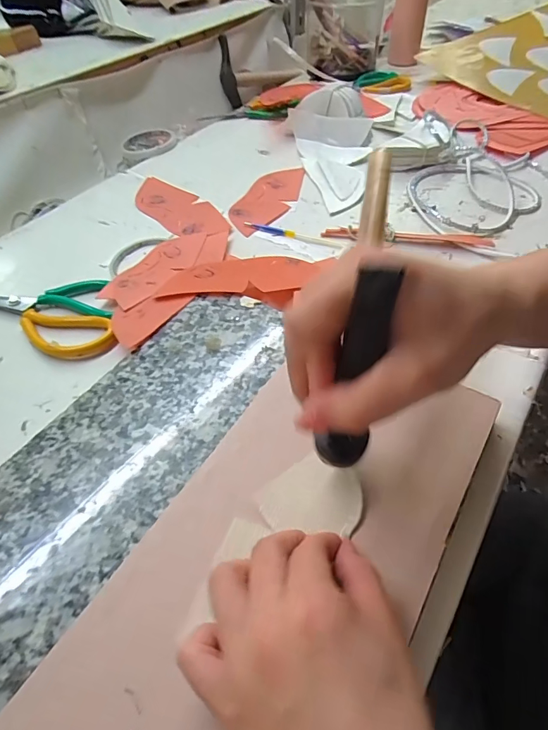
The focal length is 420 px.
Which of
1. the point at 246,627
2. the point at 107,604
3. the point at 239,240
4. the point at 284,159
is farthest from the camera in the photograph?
the point at 284,159

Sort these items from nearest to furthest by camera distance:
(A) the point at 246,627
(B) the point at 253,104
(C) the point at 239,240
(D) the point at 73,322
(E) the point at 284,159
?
(A) the point at 246,627
(D) the point at 73,322
(C) the point at 239,240
(E) the point at 284,159
(B) the point at 253,104

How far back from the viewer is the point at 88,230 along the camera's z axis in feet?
1.760

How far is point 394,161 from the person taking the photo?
0.599 meters

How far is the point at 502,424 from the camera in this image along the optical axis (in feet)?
1.088

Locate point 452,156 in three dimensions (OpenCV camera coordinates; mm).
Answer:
(248, -290, 590)

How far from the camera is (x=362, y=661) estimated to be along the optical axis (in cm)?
16.0

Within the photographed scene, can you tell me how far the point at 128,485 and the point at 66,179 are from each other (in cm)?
59.0

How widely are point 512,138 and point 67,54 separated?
29.48 inches

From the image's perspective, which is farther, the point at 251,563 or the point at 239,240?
the point at 239,240

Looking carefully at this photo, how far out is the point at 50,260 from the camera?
0.515m

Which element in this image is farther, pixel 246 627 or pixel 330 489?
pixel 330 489

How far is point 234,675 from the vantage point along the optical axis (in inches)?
6.89

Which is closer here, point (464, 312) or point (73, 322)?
point (464, 312)

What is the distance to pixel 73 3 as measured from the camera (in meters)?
0.787

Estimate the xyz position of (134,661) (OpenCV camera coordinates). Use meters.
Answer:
(-0.073, 0.155, 0.222)

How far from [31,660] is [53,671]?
1.5cm

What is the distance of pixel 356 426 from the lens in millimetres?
191

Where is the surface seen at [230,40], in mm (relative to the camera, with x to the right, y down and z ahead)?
(-87, -654, 855)

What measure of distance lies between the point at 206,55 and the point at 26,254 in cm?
52.7

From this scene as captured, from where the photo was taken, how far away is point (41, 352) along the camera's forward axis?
39.6 cm

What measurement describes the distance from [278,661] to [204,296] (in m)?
0.308

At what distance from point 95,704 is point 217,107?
33.36 inches
